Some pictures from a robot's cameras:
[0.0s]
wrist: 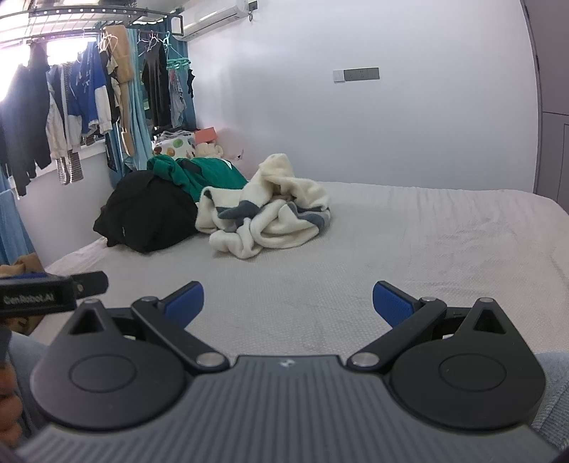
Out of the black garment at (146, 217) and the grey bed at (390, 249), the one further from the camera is the black garment.
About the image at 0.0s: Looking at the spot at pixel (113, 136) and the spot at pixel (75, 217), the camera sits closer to the spot at pixel (113, 136).
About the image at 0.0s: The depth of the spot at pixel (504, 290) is 0.370 meters.
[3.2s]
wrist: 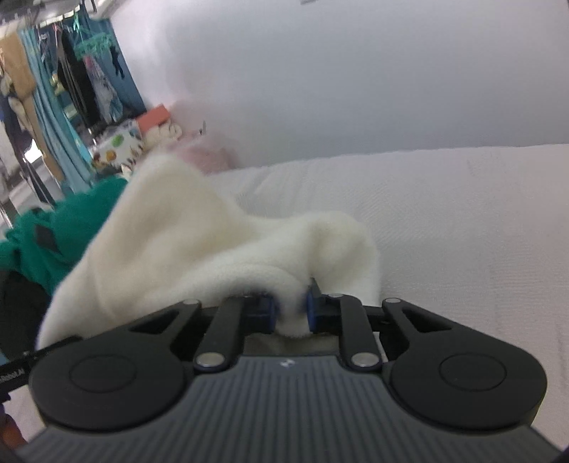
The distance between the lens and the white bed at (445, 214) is 0.324 meters.
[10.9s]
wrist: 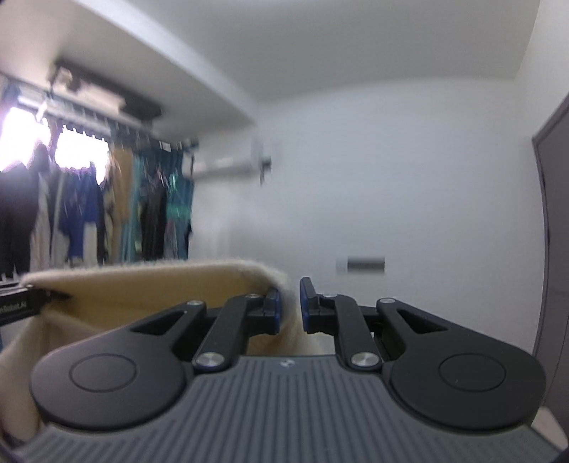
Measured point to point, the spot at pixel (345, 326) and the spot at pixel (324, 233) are 1.711 meters apart.
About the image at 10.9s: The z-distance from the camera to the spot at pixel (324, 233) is 1.771 meters.
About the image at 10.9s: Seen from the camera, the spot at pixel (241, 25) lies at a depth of 1.266 meters.
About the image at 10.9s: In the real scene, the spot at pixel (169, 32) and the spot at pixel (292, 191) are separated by 1.427 meters, point to point.
